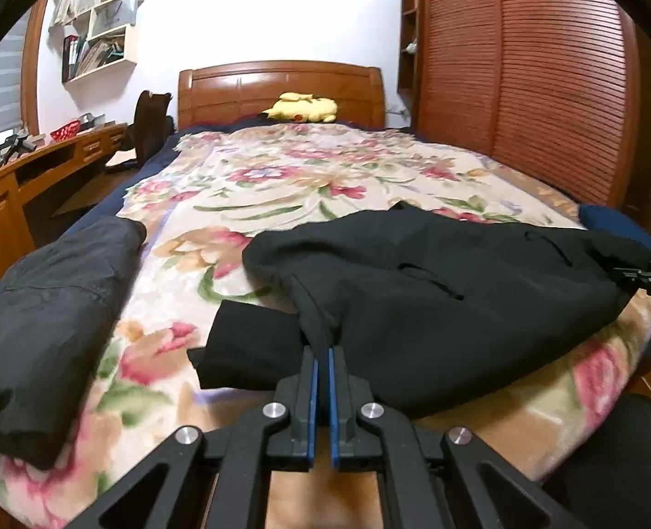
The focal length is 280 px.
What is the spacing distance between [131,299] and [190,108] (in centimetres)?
180.3

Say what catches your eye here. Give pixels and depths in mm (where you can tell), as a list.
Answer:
- black garment (420, 288)
- headboard (277, 87): 1639 mm
- yellow plush toy (300, 107): 1561 mm

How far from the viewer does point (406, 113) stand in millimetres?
2028

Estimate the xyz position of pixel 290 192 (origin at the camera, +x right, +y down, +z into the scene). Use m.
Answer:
(-0.075, -0.156, 0.596)

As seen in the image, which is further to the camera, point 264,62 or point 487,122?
point 264,62

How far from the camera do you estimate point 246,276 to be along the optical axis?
326 mm

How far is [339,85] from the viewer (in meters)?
1.740

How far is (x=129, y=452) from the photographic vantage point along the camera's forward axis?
0.121 m

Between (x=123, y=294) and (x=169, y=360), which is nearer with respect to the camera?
(x=169, y=360)

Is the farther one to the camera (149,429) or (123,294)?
(123,294)

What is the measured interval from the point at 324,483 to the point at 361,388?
0.311ft

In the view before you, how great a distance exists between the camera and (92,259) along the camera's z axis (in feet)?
0.830

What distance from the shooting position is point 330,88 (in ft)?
5.687

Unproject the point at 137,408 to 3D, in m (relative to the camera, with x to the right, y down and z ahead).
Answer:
(-0.139, 0.103, 0.154)

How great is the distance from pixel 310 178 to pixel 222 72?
152.8cm

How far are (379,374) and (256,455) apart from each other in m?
0.095

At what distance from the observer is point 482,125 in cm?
113.9

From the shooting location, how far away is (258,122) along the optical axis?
59.17 inches
